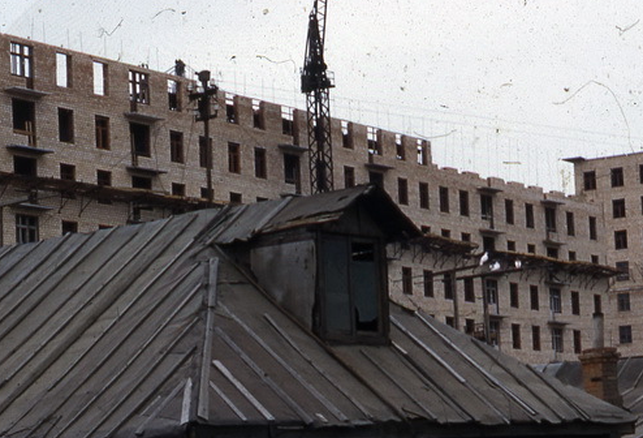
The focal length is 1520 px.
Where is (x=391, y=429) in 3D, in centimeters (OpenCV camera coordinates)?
(91, 274, 1967)

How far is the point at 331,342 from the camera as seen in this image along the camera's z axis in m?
21.5

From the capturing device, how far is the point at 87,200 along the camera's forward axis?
73.3 metres

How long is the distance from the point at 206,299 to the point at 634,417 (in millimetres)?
7209

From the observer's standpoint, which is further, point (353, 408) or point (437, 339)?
point (437, 339)

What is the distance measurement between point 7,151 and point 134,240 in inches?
1852

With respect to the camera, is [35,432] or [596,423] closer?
[35,432]

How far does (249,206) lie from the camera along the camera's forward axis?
24085 mm

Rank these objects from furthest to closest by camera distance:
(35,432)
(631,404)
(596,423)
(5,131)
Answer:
(5,131), (631,404), (596,423), (35,432)

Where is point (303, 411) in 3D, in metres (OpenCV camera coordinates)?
(-0.22, 2.39, 18.84)

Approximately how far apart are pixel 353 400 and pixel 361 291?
276 centimetres

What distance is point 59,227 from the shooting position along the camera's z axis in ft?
235

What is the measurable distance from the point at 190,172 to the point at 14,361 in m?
57.9

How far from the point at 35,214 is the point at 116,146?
6634 mm

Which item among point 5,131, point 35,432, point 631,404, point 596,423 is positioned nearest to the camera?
point 35,432

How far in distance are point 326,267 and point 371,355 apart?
1.42 m

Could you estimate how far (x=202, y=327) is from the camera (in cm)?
2003

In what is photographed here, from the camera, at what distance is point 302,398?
63.0 feet

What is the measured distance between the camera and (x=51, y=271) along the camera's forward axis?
1000 inches

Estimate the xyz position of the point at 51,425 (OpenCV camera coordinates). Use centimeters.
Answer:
(-338, 258, 1898)

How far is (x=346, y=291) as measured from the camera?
22.0m

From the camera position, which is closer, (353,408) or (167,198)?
(353,408)

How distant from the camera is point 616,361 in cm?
2954
